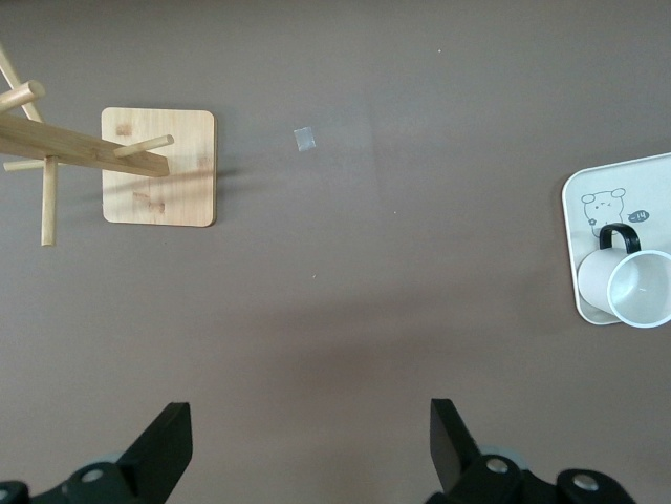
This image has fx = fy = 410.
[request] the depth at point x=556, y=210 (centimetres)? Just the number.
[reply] 56.3
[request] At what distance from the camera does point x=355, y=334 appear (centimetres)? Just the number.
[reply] 59.4
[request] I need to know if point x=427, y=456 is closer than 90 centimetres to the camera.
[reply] yes
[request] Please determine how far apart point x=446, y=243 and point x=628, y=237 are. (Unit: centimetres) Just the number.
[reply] 21.9
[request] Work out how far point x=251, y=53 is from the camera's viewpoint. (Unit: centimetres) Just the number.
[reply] 55.7
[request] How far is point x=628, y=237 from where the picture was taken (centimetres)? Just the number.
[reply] 49.4
